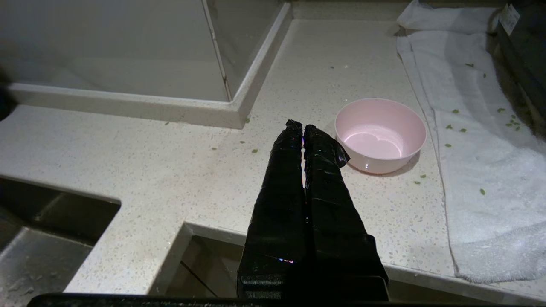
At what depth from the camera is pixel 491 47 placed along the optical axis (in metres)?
0.530

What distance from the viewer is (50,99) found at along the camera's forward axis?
545 mm

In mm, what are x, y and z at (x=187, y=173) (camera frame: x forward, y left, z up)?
(418, 129, -23)

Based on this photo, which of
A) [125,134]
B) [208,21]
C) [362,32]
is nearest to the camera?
[208,21]

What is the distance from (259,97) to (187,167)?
19.1 cm

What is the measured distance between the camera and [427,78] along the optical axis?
1.662 feet

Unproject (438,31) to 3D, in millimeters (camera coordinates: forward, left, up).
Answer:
(581, -347, 267)

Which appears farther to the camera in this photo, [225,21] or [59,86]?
[59,86]

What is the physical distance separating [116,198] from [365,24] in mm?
648

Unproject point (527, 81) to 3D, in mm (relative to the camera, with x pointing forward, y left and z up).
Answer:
(400, -366, 111)

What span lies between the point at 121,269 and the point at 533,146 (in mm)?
562

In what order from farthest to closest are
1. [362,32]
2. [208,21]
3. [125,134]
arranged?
[362,32] > [125,134] > [208,21]

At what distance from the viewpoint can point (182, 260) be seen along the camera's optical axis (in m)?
0.400

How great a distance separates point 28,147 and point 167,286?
380 mm

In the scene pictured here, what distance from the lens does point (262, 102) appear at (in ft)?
1.678

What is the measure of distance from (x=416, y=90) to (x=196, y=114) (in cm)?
38.6

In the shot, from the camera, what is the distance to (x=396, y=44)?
59.4 centimetres

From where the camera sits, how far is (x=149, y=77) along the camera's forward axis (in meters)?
0.449

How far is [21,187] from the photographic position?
46.8cm

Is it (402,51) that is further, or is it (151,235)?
(402,51)

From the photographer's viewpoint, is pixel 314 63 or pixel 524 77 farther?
pixel 314 63

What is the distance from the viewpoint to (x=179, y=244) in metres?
0.362

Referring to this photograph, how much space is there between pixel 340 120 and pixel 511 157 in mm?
234
